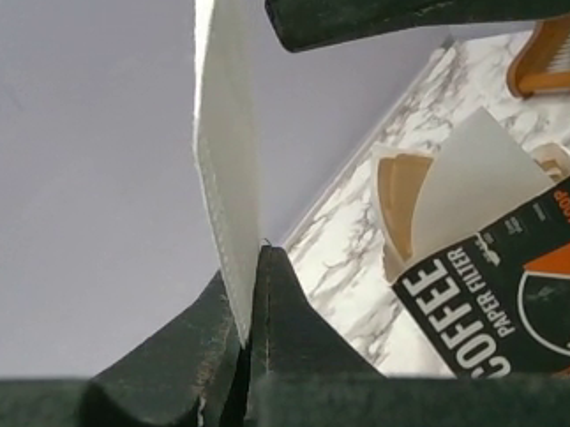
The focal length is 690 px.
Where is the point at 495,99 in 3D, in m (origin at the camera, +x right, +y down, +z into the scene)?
(0.243, -0.132, 0.791)

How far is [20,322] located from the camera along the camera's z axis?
0.655 meters

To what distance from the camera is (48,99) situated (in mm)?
652

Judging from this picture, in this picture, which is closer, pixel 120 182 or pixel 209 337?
pixel 209 337

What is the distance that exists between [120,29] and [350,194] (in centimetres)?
31.9

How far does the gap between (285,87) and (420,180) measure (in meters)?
0.422

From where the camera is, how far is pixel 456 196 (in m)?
0.426

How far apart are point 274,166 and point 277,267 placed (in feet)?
2.297

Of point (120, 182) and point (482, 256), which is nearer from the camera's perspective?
point (482, 256)

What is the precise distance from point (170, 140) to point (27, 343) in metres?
0.246

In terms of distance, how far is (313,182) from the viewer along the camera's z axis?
0.866 meters

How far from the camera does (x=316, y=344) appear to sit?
9.3 centimetres

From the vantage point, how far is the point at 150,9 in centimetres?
70.9

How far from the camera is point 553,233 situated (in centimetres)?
42.7

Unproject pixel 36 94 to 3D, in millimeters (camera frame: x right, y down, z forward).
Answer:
(-233, -112, 644)

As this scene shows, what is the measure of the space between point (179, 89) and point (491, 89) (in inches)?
14.46

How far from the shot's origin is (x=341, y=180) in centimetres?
85.6

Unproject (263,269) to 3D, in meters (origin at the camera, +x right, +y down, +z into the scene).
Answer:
(-0.004, 0.010, 0.130)

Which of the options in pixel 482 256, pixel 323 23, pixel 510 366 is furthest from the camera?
pixel 510 366

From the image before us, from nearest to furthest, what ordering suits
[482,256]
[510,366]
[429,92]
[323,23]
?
[323,23], [482,256], [510,366], [429,92]

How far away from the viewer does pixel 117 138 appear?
699mm

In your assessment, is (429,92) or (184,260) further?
(429,92)

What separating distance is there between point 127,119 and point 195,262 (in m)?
0.174
